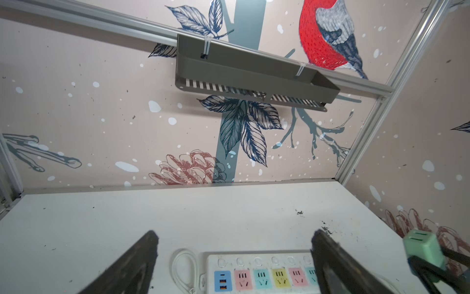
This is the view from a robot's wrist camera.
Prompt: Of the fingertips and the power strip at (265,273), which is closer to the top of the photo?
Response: the fingertips

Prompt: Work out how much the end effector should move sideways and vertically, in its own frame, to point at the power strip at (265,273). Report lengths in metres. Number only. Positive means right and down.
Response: (0.070, 0.308)

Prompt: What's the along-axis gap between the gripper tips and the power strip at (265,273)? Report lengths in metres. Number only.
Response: 0.140

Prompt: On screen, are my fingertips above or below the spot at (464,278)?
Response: above

